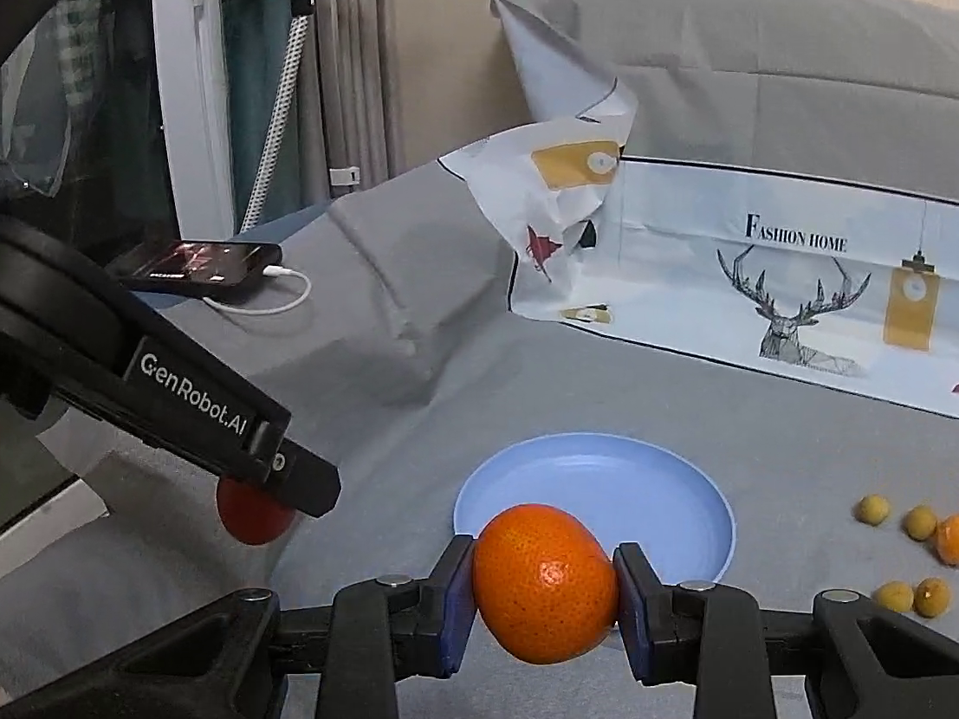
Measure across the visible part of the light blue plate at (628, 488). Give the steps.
Physical size ≈ 19.2 cm
Edges: (477, 470), (735, 531)
Size in pixels = sqrt((735 - 477)^2 + (531 - 470)^2) = 265 px
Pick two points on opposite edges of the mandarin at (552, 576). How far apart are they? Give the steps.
Physical size ≈ 2.6 cm
Edges: (484, 620), (599, 546)
Size in pixels = sqrt((599 - 484)^2 + (620 - 546)^2) = 137 px
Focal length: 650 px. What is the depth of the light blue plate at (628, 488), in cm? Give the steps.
Distance = focal length * physical size / size in pixels = 650 * 19.2 / 265 = 47.1 cm
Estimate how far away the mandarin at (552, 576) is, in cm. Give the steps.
Distance = focal length * physical size / size in pixels = 650 * 2.6 / 137 = 12.3 cm
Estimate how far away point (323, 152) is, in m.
0.976
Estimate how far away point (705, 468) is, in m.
0.526
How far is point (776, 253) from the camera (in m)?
0.730
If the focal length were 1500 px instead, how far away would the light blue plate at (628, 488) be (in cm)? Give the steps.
Distance = focal length * physical size / size in pixels = 1500 * 19.2 / 265 = 108.7 cm
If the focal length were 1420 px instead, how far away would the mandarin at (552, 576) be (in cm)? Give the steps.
Distance = focal length * physical size / size in pixels = 1420 * 2.6 / 137 = 26.9 cm
